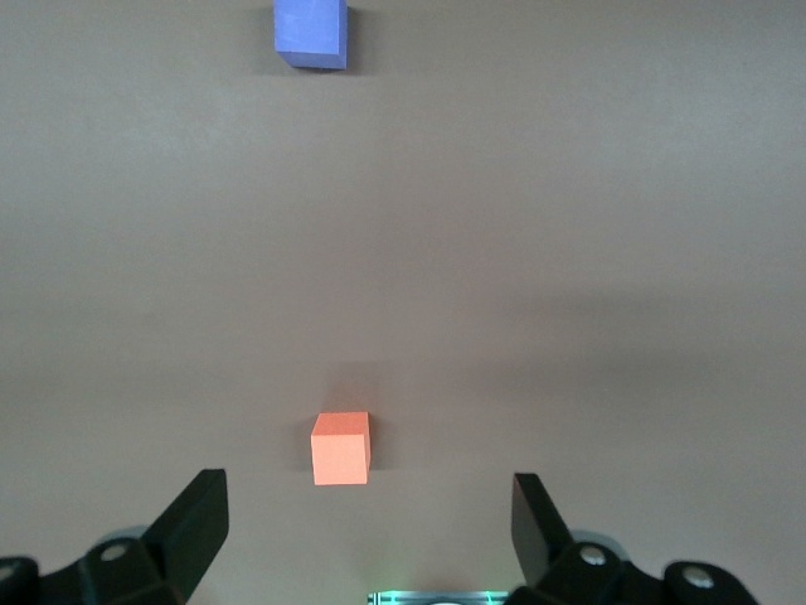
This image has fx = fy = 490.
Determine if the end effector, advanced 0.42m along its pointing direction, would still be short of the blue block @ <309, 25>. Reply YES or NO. NO
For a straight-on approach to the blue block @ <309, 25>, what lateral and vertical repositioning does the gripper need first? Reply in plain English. Jog 0.07m left and 0.28m up.
